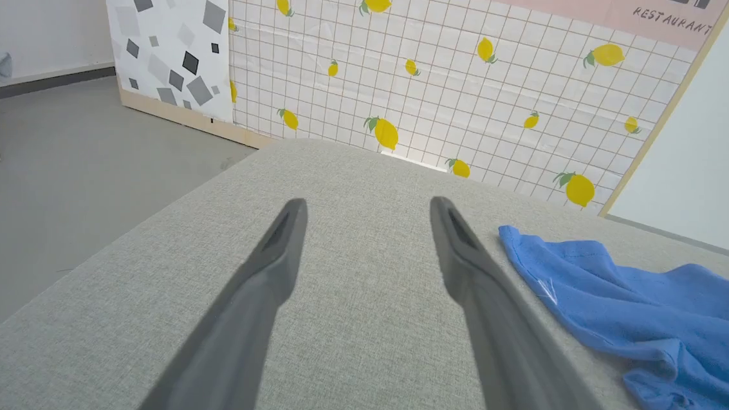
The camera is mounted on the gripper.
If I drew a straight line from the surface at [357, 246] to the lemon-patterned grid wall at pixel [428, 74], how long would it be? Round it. About 72 centimetres.
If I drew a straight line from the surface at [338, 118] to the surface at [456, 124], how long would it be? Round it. About 37 centimetres.
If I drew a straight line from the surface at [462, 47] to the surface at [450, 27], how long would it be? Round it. About 6 centimetres.
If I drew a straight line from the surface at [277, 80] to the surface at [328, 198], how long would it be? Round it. About 79 centimetres.
